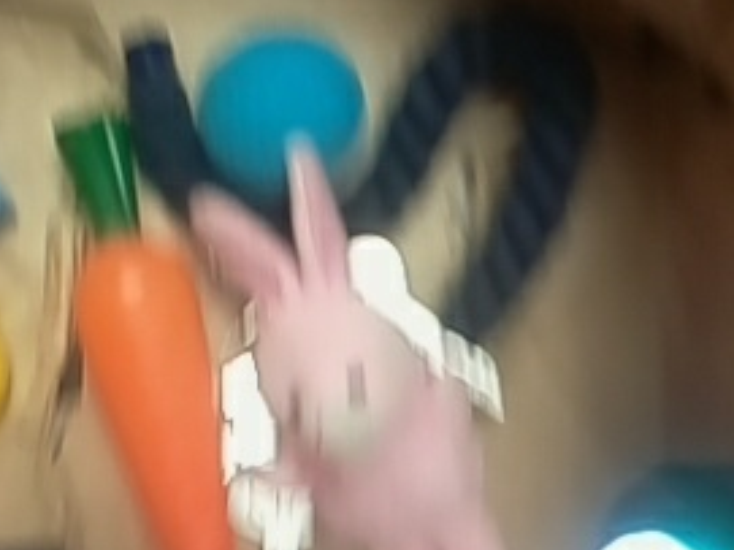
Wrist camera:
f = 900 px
In this picture, how far from the camera is the spot at [548, 256]? Reply in plain English.
Along the camera's viewing axis, the spot at [548, 256] is 0.233 m out.
Camera-to-spot at [215, 139] range? Reply in plain English.
The spot at [215, 139] sits 0.208 m from the camera.
Depth to the spot at [559, 532], please. Reply in plain English.
The camera sees the spot at [559, 532] at a depth of 0.235 m.
Based on this photo, what's the distance between the spot at [14, 237] and the spot at [215, 139]? Reply in plain English.
A straight line from the spot at [14, 237] to the spot at [215, 139] would be 0.058 m long.
What's the 3D distance the spot at [559, 532] to the spot at [548, 256]? Reply in plain English.
The spot at [559, 532] and the spot at [548, 256] are 0.070 m apart.
What's the range from the camera to the spot at [142, 218]? Reply in plain English.
The spot at [142, 218] lies at roughly 0.216 m from the camera.
